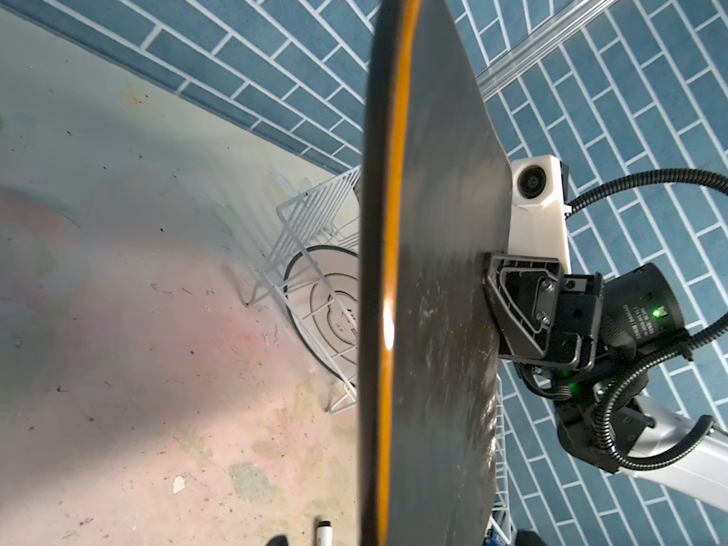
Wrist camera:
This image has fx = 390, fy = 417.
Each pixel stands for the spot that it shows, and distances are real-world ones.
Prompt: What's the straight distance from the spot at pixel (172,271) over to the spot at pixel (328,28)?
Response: 369 mm.

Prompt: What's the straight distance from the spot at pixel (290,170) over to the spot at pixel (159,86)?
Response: 196 mm.

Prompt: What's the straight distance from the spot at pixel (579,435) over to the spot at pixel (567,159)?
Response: 575 mm.

